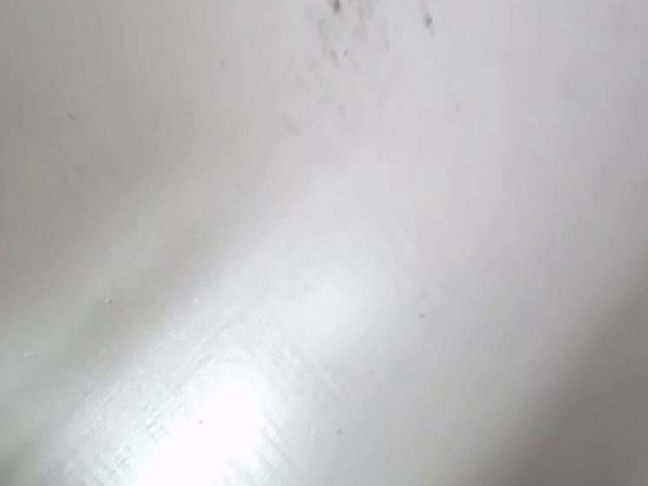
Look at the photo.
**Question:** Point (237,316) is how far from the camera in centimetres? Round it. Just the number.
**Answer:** 15

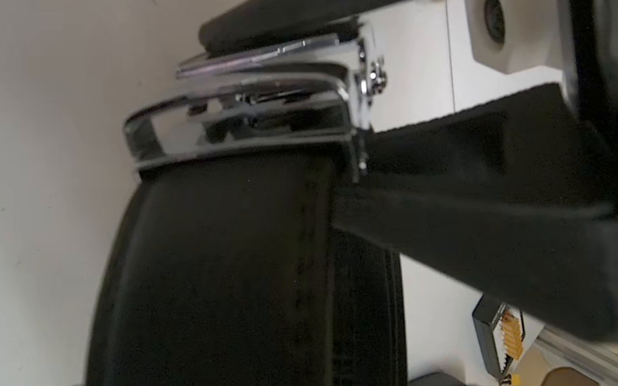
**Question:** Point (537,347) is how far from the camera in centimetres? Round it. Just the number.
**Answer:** 76

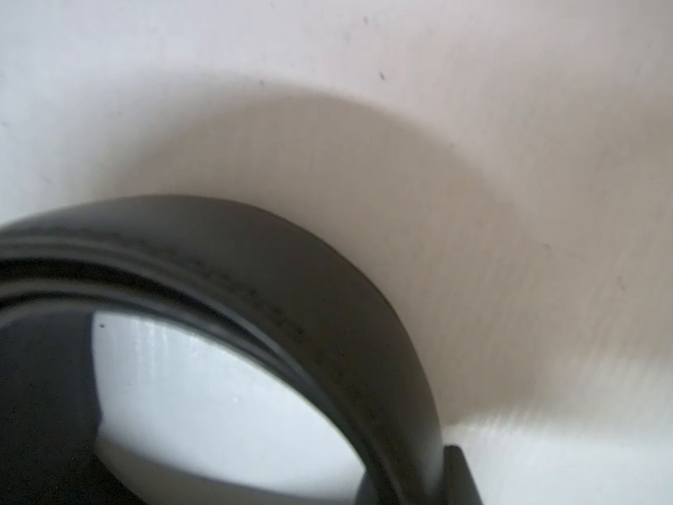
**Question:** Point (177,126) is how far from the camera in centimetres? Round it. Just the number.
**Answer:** 9

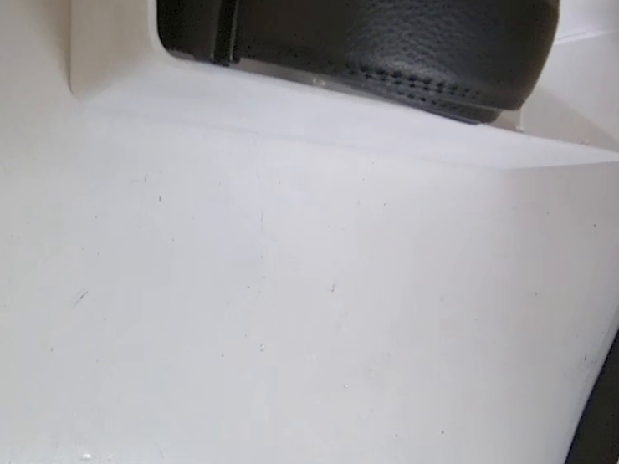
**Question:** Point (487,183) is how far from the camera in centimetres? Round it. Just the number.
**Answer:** 40

